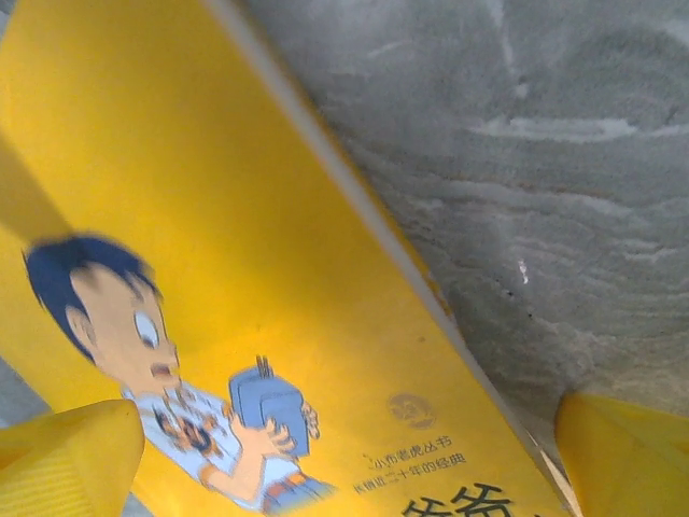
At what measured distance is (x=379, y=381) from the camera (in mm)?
88

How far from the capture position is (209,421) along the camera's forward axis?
0.378ft

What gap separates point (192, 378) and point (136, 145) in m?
0.06

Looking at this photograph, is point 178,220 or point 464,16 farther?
point 178,220

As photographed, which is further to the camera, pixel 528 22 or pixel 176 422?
pixel 176 422

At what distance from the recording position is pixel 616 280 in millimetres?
76

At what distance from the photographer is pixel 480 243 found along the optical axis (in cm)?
8.2

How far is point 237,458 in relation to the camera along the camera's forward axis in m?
0.12

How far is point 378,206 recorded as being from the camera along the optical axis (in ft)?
0.28

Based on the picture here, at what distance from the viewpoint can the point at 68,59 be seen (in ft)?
0.25

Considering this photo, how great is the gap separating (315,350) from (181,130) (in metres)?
0.05

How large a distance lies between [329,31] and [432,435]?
0.272ft

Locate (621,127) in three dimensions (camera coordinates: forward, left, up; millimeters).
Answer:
(66, -44, 21)

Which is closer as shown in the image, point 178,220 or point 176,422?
point 178,220

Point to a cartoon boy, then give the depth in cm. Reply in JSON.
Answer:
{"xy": [121, 321], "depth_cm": 10.8}

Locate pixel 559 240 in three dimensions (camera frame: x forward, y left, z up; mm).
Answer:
(77, -39, 3)

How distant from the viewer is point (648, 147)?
0.216ft

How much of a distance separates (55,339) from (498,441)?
0.12 metres
